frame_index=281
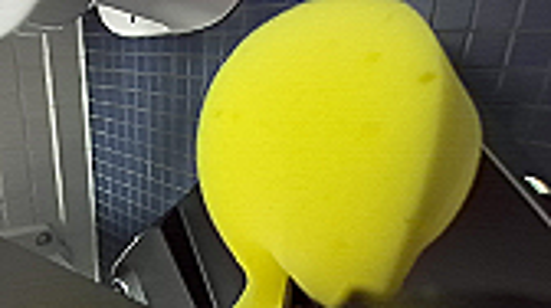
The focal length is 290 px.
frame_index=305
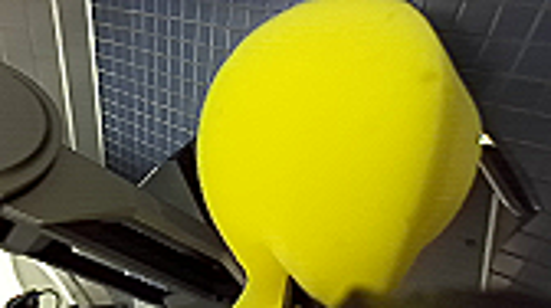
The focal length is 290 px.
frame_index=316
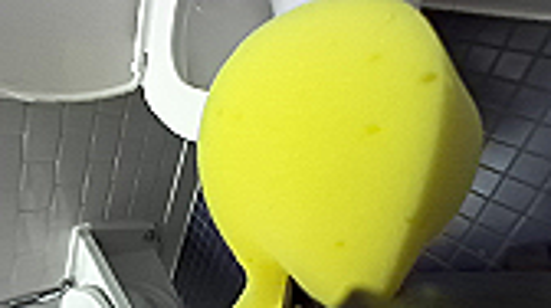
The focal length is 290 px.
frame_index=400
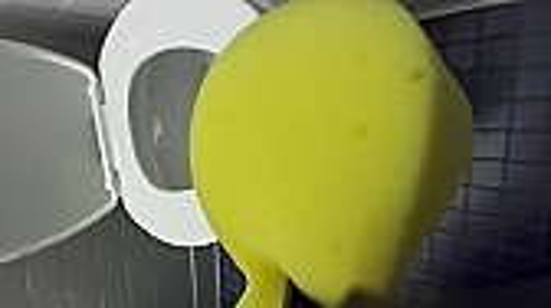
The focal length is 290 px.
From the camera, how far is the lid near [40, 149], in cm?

Estimated at 51.0 cm.

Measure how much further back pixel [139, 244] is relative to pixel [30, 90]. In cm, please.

42.3 cm.

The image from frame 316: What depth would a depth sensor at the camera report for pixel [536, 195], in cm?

That's 48.6 cm.

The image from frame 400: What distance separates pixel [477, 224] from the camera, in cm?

Depth: 52.1 cm.

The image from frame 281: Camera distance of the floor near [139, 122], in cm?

Maybe 86.0 cm.

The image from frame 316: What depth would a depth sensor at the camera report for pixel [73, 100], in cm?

Looks like 51.4 cm.

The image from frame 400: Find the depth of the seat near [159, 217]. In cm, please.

About 47.0 cm from the camera.

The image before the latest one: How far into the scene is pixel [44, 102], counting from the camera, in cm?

73.1 cm from the camera.

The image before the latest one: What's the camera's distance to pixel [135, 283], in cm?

About 99.8 cm.

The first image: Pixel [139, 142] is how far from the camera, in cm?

It's roughly 87.6 cm from the lens.

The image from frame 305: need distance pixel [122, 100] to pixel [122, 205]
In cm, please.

84.1 cm

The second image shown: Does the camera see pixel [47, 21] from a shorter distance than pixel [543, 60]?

no

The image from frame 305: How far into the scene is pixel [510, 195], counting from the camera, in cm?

28.4 cm from the camera.

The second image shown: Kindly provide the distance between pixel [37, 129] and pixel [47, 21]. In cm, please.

Roughly 90.8 cm.

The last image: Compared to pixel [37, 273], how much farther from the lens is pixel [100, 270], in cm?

That's about 11.4 cm.

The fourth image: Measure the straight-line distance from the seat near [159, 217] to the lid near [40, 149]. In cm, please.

That's roughly 25.8 cm.

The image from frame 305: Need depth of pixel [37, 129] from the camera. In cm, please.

Looks like 23.8 cm.

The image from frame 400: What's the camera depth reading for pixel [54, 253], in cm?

Somewhere near 75.2 cm.

